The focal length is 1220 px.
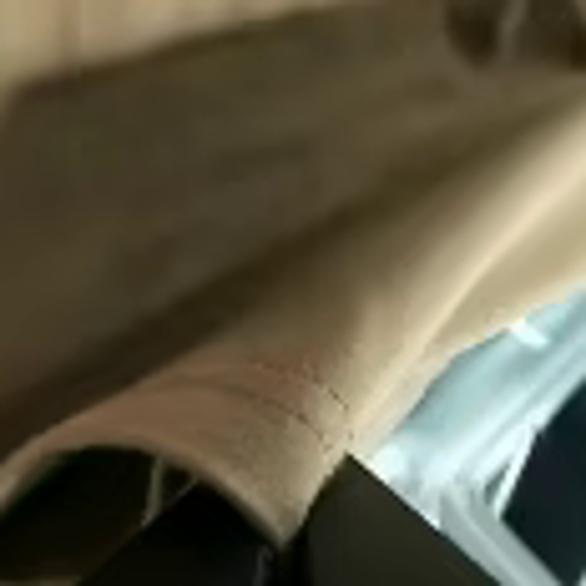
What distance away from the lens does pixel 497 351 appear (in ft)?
2.283

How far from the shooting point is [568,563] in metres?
0.834

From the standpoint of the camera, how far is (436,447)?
0.684m

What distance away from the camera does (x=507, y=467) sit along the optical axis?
0.805 metres

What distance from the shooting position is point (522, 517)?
0.844m

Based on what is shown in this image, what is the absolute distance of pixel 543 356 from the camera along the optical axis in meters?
0.794

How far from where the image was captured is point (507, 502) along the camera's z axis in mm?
845
